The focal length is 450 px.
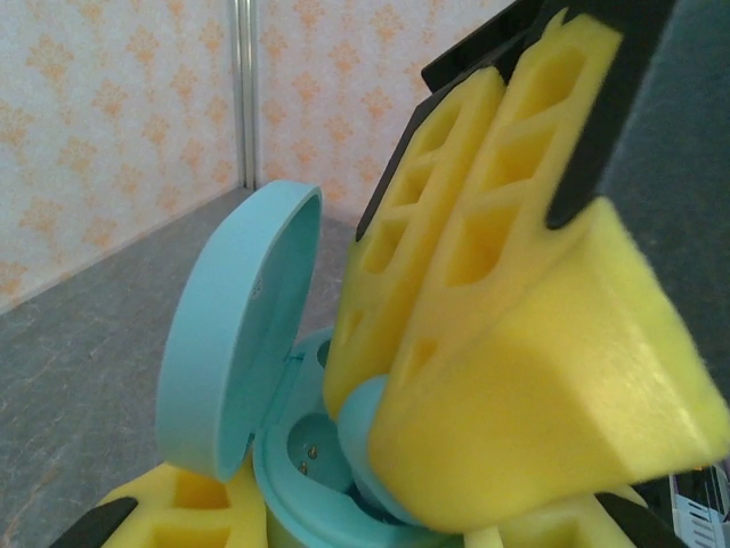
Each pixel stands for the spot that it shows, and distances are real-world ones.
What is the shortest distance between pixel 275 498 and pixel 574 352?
4.6cm

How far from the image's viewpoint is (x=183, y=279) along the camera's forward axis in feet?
2.23

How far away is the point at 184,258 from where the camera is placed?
72.4 centimetres

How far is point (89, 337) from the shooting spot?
56.9cm

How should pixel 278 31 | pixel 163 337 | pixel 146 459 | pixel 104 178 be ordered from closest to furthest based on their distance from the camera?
pixel 146 459 < pixel 163 337 < pixel 104 178 < pixel 278 31

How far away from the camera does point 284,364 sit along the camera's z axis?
3.55 inches

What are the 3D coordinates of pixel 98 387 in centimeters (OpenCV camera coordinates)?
(-29.9, 12.9, 51.0)

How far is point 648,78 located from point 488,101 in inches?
1.29

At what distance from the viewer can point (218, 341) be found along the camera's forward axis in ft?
0.17

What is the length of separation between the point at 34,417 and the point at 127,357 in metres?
0.11

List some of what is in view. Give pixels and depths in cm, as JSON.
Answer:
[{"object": "lid", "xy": [228, 343], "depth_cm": 5.3}, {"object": "light teal earbud", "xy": [359, 440], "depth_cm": 5.6}, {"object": "well", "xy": [305, 451], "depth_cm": 7.5}]

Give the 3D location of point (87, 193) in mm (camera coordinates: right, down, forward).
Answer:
(-402, -120, 657)

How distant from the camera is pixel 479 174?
0.06m

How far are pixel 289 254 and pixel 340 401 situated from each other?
0.04 m

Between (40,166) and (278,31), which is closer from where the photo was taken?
(40,166)

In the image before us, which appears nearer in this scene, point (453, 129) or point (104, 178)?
point (453, 129)

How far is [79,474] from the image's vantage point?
0.43m

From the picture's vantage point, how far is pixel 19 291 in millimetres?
611
